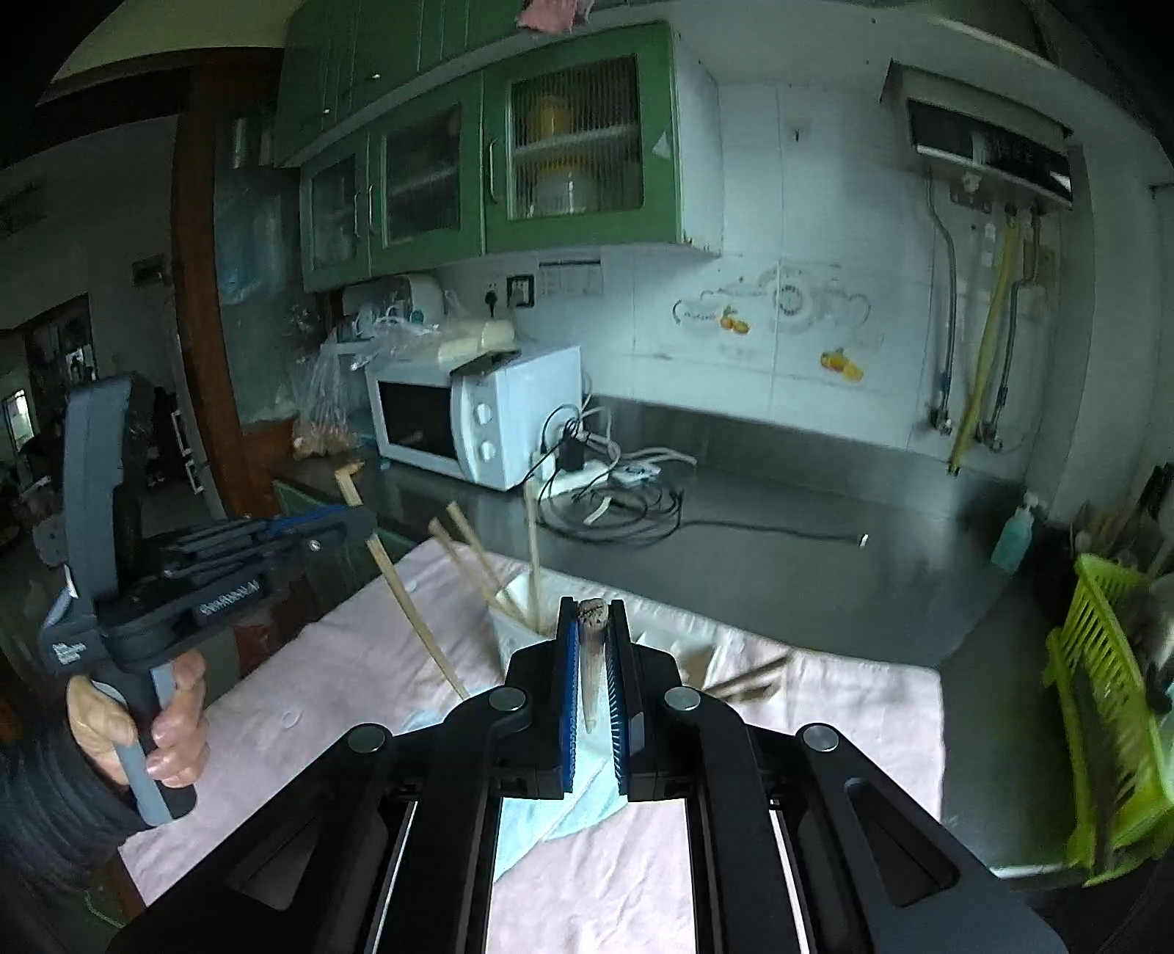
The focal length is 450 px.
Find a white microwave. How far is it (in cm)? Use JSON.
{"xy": [475, 419], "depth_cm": 84.3}
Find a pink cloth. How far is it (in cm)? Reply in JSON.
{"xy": [609, 886], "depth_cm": 26.8}
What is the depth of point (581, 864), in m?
0.29
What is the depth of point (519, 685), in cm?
8.7
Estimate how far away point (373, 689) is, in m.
0.45
